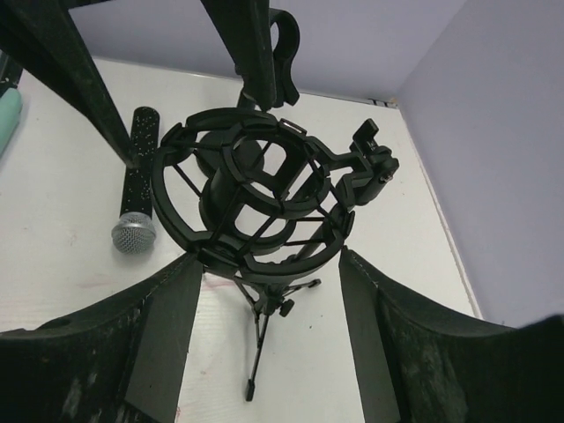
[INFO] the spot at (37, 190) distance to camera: 44.1 centimetres
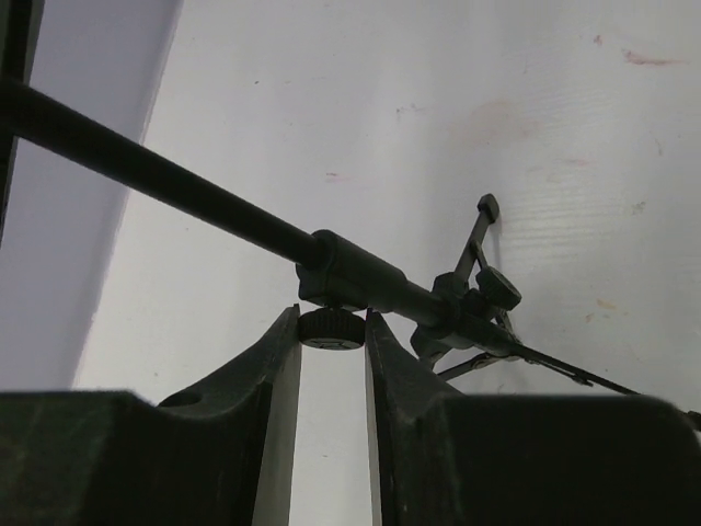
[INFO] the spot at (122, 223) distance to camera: 53.4 centimetres
